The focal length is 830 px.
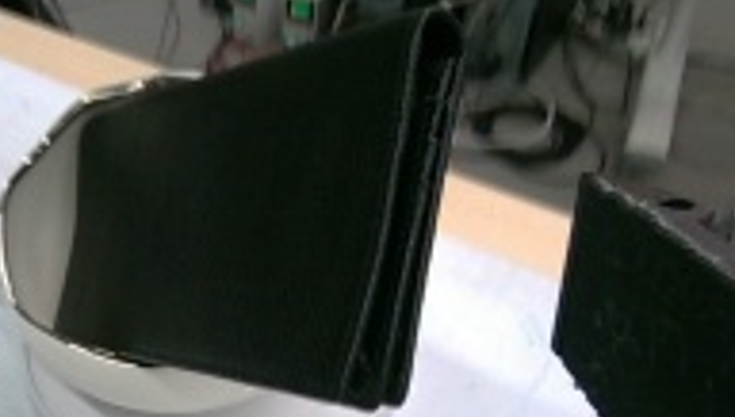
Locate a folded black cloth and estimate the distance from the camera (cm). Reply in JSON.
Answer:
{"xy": [258, 227], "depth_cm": 22.2}

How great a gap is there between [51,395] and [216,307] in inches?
5.06

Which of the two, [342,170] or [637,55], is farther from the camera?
[637,55]

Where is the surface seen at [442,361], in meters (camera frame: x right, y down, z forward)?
(0.031, 0.067, 0.371)

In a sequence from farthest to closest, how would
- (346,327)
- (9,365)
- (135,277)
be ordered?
(9,365), (135,277), (346,327)

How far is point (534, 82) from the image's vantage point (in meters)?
1.836

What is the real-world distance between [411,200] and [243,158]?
0.217ft

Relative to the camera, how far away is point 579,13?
2018 mm

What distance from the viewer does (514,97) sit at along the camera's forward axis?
1760mm

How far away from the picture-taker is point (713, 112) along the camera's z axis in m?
1.769

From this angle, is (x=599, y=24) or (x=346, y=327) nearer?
(x=346, y=327)

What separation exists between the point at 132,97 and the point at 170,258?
8.2 cm

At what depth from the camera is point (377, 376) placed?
7.46 inches

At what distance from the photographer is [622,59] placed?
1931mm

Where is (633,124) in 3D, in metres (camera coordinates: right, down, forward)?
(0.454, -0.143, 1.595)

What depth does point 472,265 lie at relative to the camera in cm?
42.1

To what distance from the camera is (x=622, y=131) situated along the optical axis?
1.699 metres

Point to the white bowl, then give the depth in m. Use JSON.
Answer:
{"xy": [55, 292], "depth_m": 0.301}

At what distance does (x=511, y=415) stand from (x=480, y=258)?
0.096 metres
